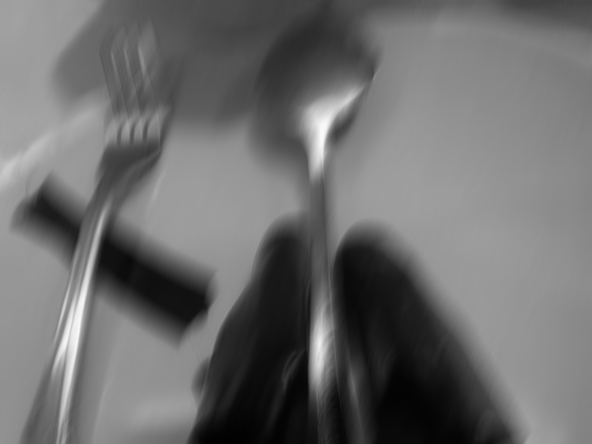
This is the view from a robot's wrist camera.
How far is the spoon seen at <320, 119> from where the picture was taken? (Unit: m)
0.117
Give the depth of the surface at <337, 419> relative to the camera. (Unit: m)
0.073
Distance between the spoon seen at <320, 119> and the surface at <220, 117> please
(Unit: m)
0.038
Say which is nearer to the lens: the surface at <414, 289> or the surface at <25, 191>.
surface at <414, 289>
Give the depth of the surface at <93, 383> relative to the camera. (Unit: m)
0.098
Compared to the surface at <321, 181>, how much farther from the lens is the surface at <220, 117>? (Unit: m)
0.023
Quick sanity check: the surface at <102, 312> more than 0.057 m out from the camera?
Yes.
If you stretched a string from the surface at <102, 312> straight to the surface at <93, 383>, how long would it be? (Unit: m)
0.019
